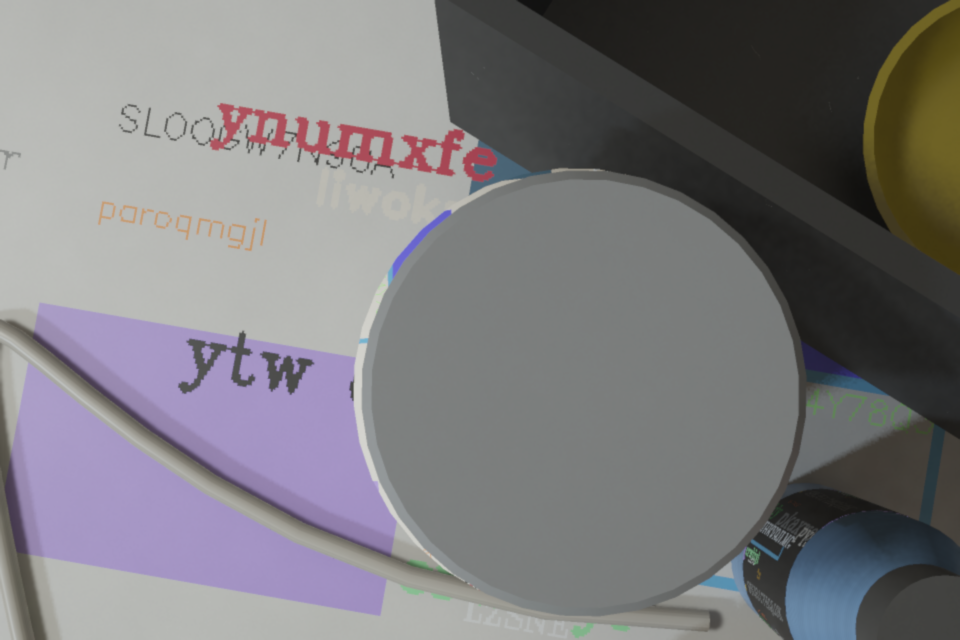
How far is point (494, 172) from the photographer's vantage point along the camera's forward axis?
33.3cm

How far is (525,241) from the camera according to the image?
7.52 inches

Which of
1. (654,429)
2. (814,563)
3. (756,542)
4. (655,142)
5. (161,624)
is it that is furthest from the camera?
(161,624)

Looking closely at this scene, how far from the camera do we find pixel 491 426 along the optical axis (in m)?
0.190

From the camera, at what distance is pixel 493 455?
19.0 centimetres

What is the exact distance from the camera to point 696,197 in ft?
0.799

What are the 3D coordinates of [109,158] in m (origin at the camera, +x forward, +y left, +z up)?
(0.333, 0.116, 0.051)

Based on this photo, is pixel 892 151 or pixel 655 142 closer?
pixel 655 142

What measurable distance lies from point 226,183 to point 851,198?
0.638 feet

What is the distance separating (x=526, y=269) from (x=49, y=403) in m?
0.202

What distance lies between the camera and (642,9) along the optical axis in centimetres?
33.1

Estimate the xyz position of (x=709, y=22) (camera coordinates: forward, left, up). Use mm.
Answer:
(331, -72, 93)

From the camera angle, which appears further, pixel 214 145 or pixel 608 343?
pixel 214 145

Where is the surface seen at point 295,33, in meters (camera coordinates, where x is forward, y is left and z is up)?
(0.334, 0.058, 0.090)

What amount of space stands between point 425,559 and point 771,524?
10.4 cm

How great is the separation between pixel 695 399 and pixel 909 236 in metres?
0.152

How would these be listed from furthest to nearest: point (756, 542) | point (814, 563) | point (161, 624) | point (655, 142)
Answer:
1. point (161, 624)
2. point (756, 542)
3. point (814, 563)
4. point (655, 142)

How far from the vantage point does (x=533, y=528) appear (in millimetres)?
189

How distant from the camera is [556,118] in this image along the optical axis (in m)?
0.251

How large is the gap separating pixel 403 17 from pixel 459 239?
16.6 cm

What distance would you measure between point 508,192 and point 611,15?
0.530ft

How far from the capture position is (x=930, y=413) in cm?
31.8
